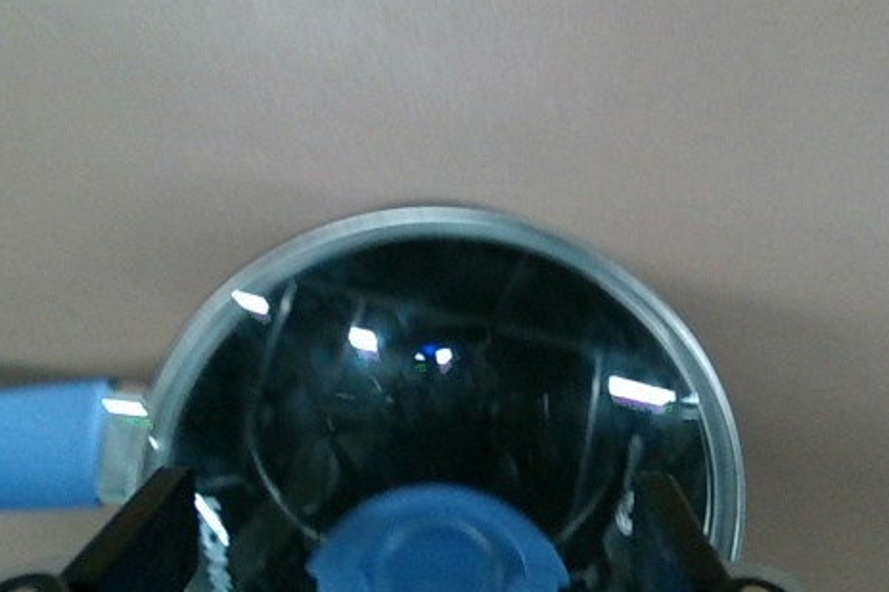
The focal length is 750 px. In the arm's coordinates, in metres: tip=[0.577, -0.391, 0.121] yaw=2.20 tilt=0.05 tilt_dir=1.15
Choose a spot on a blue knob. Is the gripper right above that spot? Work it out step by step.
Blue knob: at (441, 581)
Going straight down, the gripper lands at: (426, 355)
Offset right in the image ≈ 0.005 m
Offset up in the image ≈ -0.020 m
Image right, in the arm's axes = (cos(yaw), sin(yaw)) = (cos(2.20), sin(2.20)) = (-0.589, 0.808)
Image up, in the arm's axes = (-sin(yaw), cos(yaw)) = (-0.808, -0.589)
Move = offset right × image right + offset up × image up = 0.005 × (-0.589, 0.808) + (-0.020) × (-0.808, -0.589) = (0.013, 0.016) m
Goal = tip + move = (0.577, -0.391) + (0.013, 0.016) = (0.590, -0.375) m
Length of the move = √(0.013² + 0.016²) = 0.021 m
Lined up (within 0.02 m)? 0.021 ≥ 0.02, so no
